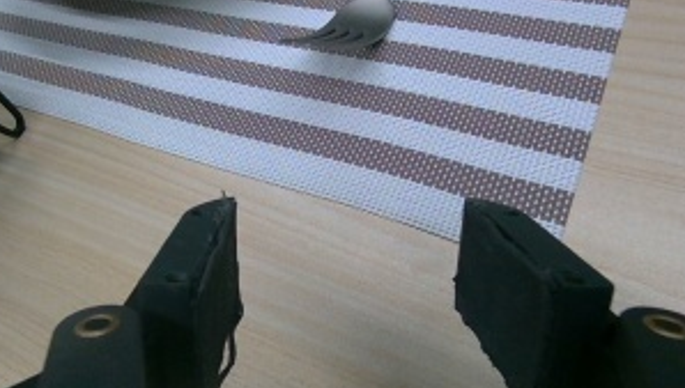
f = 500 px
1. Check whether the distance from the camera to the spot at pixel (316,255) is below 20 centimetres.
Yes
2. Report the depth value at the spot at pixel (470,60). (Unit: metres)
Around 0.180 metres.
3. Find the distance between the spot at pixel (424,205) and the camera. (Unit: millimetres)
Close to 153 millimetres.
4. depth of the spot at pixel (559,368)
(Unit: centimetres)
I'd say 7.4 centimetres.
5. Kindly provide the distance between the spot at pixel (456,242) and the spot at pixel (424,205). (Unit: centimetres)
1.5 centimetres or so.
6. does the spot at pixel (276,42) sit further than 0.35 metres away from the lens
No
